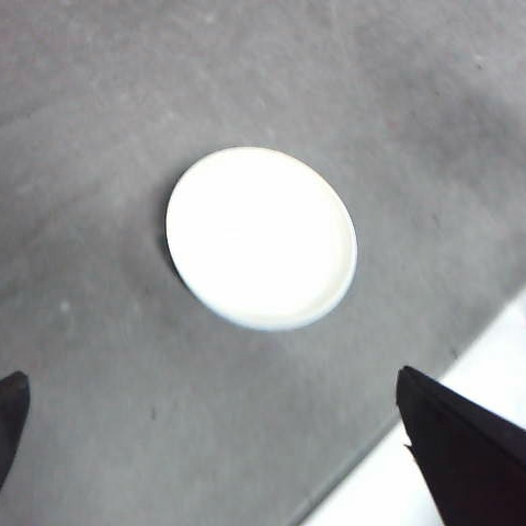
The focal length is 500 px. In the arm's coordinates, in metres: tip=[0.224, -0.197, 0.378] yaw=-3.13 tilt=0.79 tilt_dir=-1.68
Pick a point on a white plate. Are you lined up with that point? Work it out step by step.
White plate: at (262, 235)
Spot straight below the gripper: (170, 461)
Error right in the image: about 0.090 m
Error up in the image: about 0.223 m
Image right, in the arm's axes = (cos(yaw), sin(yaw)) = (cos(-3.13), sin(-3.13)) = (-1.000, -0.012)
Image up, in the arm's axes = (-sin(yaw), cos(yaw)) = (0.012, -1.000)
Move = error right * image right + error up * image up = 0.090 * (-1.000, -0.012) + 0.223 * (0.012, -1.000) = (-0.087, -0.224) m
New position = tip + move = (0.224, -0.197) + (-0.087, -0.224) = (0.137, -0.421) m
Distance to move = sqrt((-0.087)^2 + (-0.224)^2) = 0.240 m
Lined up (within 0.02 m)? 0.240 >= 0.02, so no
